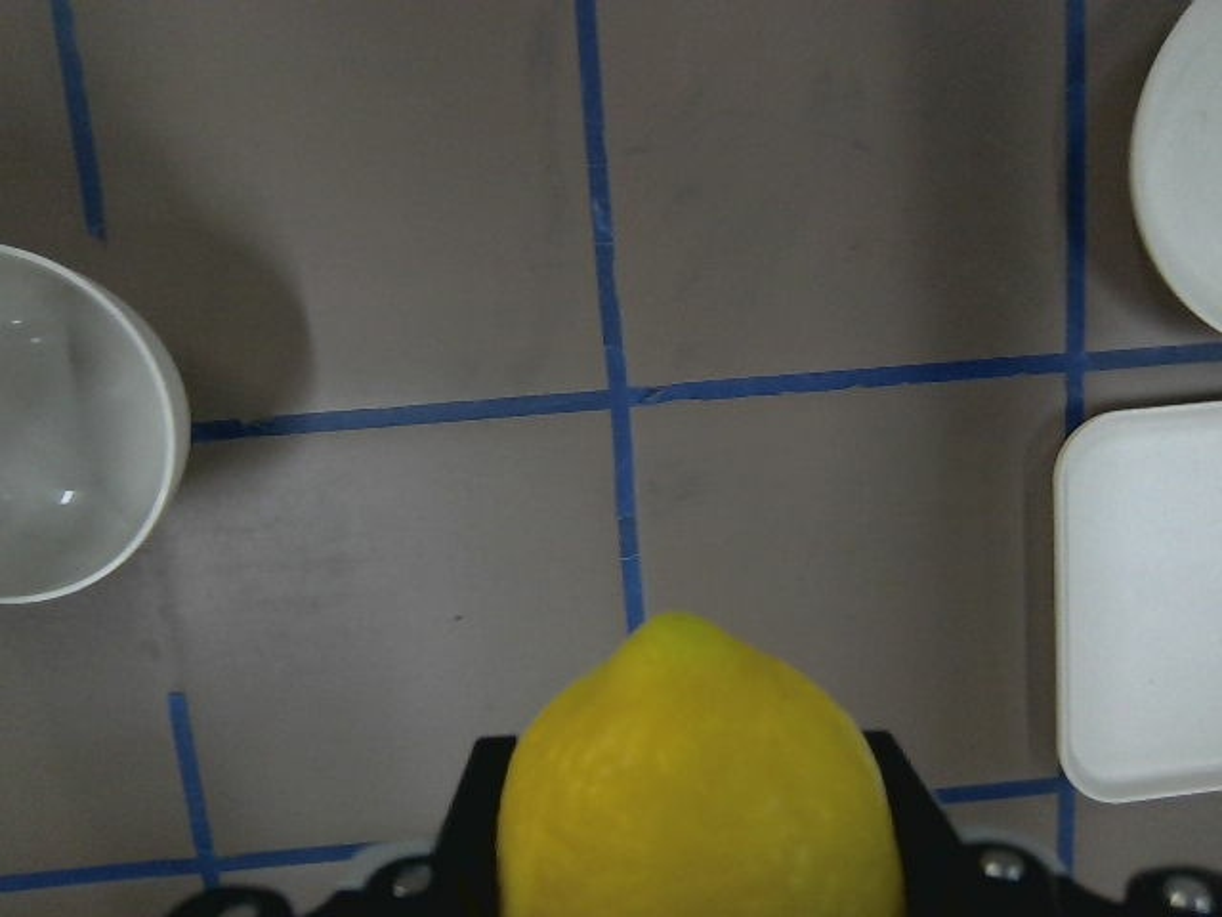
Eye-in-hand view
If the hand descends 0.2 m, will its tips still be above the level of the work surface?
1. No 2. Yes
2
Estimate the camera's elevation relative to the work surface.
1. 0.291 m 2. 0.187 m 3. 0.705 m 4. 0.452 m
4
